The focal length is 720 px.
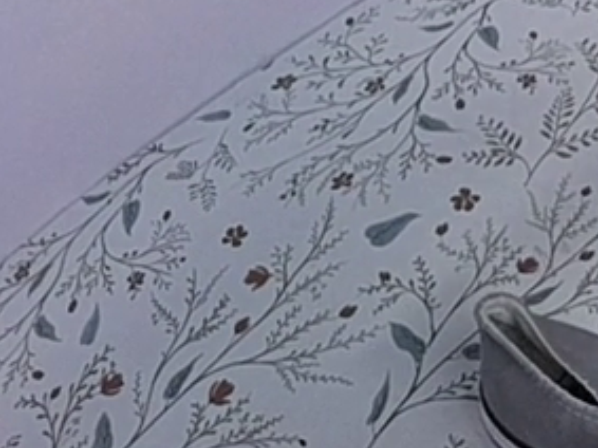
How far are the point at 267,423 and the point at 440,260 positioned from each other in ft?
0.411

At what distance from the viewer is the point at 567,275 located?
1.130ft

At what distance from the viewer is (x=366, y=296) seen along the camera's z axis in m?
0.381

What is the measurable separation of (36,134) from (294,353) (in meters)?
0.256

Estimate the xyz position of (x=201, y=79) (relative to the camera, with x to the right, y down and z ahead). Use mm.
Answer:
(-76, -110, 544)

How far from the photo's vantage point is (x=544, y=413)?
0.257 metres

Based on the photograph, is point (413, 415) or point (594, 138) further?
point (594, 138)

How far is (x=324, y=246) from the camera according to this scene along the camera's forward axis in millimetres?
416

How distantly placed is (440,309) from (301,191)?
0.436ft

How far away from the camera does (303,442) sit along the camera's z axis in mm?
338

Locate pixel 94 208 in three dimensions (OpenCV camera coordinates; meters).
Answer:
(-0.151, -0.012, 0.519)

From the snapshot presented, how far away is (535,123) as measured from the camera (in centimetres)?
41.9

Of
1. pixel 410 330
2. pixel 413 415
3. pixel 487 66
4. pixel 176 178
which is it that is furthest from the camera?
pixel 176 178

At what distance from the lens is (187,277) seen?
43.8 cm

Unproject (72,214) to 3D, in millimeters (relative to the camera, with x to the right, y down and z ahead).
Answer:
(-169, -8, 524)

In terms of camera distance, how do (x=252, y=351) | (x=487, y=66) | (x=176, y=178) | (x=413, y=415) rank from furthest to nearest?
(x=176, y=178) > (x=487, y=66) > (x=252, y=351) > (x=413, y=415)

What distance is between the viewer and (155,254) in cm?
46.2

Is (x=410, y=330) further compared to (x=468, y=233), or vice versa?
(x=468, y=233)

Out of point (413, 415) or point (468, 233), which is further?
point (468, 233)

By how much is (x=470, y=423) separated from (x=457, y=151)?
17.8 cm

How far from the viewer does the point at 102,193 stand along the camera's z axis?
526 millimetres

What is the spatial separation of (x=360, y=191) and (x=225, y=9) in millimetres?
190

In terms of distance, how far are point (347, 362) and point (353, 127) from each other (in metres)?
0.177
